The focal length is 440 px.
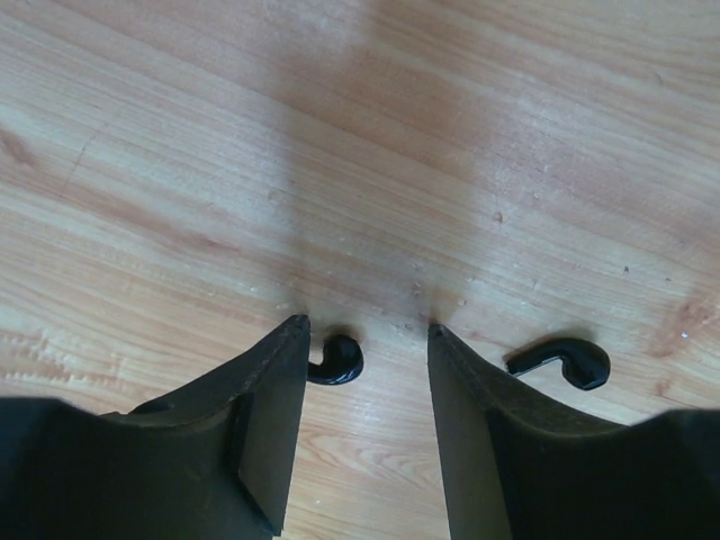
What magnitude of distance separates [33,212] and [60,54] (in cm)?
5.1

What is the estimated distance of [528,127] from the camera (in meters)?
0.11

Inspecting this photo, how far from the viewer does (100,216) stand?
0.431ft

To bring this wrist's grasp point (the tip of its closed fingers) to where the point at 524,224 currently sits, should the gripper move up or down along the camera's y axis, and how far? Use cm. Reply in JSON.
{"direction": "up", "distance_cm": 3.3}

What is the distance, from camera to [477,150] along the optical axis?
11.4 cm

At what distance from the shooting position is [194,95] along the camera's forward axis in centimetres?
11.0

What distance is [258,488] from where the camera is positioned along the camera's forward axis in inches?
3.41

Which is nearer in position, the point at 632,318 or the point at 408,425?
the point at 632,318

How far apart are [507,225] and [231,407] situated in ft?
0.29

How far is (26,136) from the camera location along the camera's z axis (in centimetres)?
11.8

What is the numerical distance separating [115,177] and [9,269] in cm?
5.8

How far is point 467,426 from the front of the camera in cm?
8.5

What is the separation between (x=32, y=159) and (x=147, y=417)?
10.0cm

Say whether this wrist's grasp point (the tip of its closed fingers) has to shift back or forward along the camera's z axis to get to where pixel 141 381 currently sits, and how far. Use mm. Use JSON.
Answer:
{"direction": "forward", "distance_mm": 25}

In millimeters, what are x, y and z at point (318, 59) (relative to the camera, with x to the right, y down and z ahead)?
(-11, -51, 104)

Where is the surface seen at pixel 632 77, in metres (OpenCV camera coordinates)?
(0.063, -0.046, 0.102)

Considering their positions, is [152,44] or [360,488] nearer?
[152,44]

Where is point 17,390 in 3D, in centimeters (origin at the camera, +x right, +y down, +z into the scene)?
(-14.7, 4.9, 18.2)

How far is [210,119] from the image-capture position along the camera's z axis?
113mm

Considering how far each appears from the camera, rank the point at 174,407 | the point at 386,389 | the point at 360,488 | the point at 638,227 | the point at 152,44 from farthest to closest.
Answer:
the point at 360,488, the point at 386,389, the point at 638,227, the point at 152,44, the point at 174,407

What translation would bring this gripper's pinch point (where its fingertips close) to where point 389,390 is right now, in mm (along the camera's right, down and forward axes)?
(10, 27, 20)

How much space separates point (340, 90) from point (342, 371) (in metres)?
0.09

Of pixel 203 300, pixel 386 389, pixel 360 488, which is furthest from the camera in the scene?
pixel 360 488

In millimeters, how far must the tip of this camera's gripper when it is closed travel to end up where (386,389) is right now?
34

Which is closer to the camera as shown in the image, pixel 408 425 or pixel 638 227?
pixel 638 227

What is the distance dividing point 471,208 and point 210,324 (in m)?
0.10

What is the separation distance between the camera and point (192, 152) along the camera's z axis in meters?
0.12
